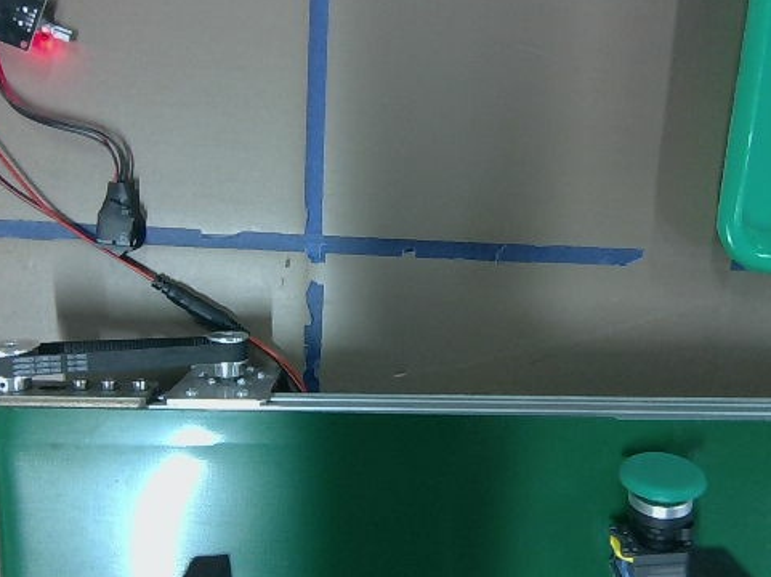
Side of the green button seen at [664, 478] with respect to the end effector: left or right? right
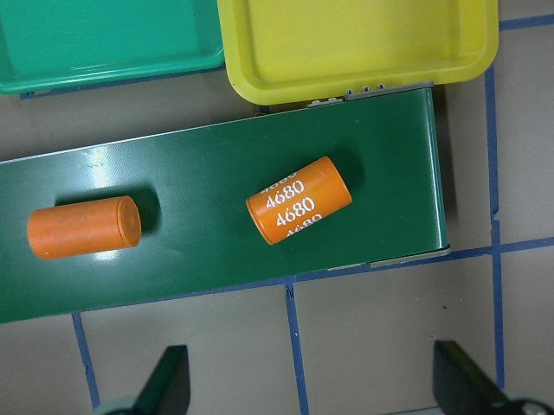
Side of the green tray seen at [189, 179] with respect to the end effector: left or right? left
